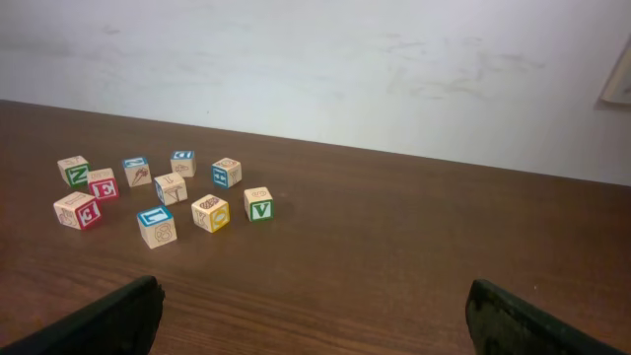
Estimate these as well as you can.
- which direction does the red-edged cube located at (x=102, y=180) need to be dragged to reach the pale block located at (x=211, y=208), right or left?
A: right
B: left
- A
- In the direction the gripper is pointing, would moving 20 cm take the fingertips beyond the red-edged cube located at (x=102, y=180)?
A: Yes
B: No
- B
